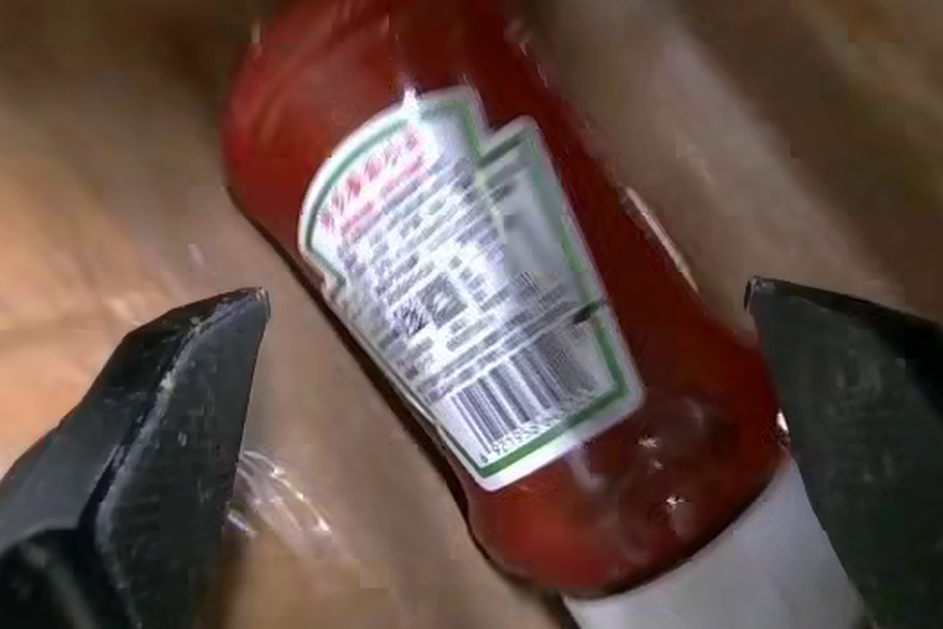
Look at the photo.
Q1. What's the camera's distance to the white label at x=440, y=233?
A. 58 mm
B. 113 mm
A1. B. 113 mm

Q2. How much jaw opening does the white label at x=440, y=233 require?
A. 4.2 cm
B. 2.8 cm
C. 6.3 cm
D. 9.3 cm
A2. A. 4.2 cm

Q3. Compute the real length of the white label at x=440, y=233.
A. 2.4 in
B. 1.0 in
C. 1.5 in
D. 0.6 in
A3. A. 2.4 in

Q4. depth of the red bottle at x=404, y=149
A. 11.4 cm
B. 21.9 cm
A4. A. 11.4 cm

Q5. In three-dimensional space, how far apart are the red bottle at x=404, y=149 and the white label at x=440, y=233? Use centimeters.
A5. 1.5 cm

